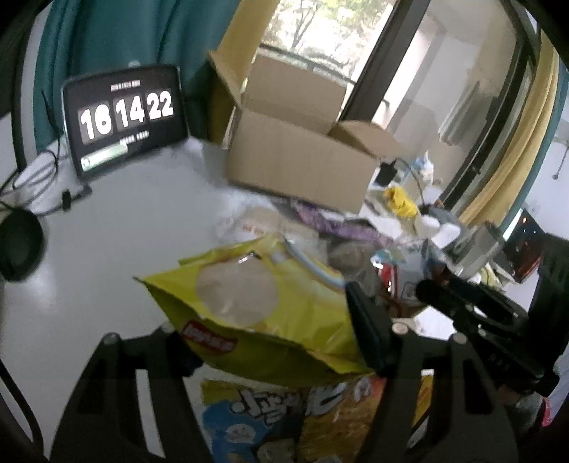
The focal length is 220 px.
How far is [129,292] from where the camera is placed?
16.8 cm

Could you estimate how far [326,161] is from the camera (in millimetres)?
343

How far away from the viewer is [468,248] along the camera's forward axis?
1.350ft

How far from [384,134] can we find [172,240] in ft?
1.706

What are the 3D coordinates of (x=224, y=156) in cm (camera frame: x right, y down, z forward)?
(-12.2, -15.3, 42.4)

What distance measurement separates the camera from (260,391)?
0.409ft

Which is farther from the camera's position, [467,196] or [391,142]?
[467,196]

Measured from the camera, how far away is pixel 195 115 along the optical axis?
1.312ft

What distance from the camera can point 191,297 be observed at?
0.223 ft

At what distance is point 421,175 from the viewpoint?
1.728 ft

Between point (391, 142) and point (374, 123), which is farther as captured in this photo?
point (374, 123)

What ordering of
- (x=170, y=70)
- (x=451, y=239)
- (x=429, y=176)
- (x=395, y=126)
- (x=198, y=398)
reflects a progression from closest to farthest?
(x=198, y=398) → (x=170, y=70) → (x=451, y=239) → (x=429, y=176) → (x=395, y=126)

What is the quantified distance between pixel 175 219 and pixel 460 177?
1.279 metres

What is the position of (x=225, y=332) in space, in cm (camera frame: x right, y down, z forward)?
(-2.1, 3.7, 7.1)

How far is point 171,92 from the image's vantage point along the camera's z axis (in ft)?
1.058

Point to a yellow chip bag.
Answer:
(256, 303)

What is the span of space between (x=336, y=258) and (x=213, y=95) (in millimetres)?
414

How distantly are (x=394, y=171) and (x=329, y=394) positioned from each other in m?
0.584
